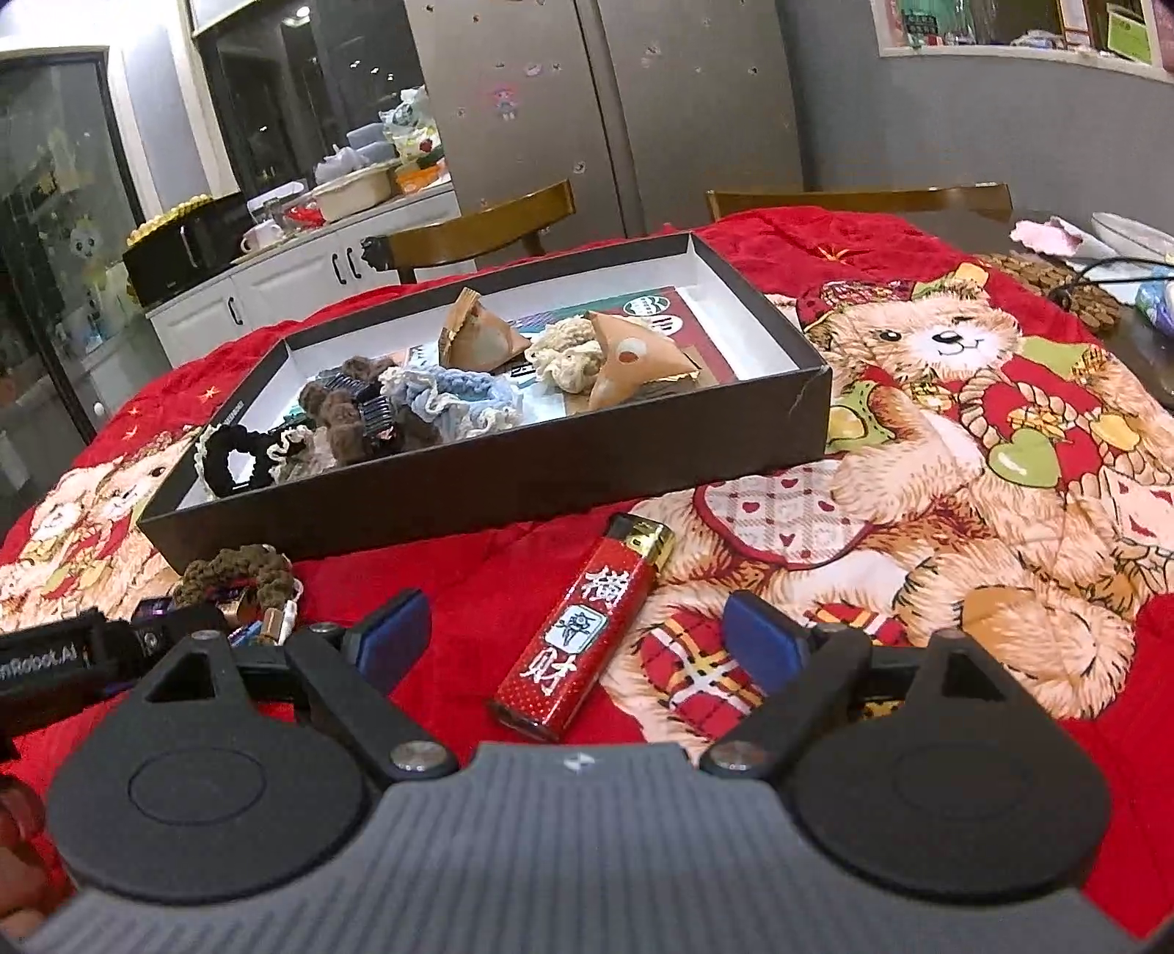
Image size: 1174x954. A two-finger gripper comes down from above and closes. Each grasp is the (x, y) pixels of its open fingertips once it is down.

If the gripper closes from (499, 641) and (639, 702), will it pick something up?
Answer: Yes

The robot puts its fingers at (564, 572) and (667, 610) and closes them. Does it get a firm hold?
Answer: Yes

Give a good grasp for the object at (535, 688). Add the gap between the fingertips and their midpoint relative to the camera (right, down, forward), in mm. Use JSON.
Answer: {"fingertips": [[535, 601], [657, 644]], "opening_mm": 44, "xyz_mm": [4, 48, 165]}

